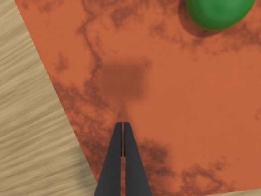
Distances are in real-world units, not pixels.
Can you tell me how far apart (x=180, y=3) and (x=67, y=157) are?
0.258 metres

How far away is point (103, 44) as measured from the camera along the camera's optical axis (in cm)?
22.0

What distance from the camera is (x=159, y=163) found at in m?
0.269

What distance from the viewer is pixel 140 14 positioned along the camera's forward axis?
205mm

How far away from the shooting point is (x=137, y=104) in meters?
0.241

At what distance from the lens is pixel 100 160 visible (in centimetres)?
27.9

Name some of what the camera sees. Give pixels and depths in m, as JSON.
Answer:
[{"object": "ball", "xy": [219, 5], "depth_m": 0.147}]

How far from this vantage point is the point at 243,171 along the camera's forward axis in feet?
0.842

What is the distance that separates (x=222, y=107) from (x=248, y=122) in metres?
0.038

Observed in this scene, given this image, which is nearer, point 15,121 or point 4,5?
point 4,5

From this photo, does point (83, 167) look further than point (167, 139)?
Yes

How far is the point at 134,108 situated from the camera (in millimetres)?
243

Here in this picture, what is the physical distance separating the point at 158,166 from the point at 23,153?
0.697 ft

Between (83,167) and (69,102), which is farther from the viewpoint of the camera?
(83,167)

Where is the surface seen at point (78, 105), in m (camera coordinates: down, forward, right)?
(0.010, 0.252, -0.070)

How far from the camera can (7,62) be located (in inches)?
9.57

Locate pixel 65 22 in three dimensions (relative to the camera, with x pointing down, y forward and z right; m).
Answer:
(-0.088, 0.217, -0.077)

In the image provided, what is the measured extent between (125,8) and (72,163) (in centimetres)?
23.4
